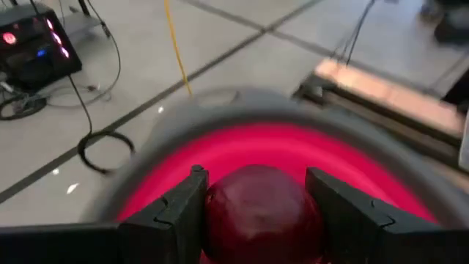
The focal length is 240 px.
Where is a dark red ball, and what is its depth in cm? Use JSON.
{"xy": [256, 219], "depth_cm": 7.2}
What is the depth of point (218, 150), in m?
0.163
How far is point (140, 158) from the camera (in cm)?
13.8
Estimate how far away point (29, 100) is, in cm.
174.8
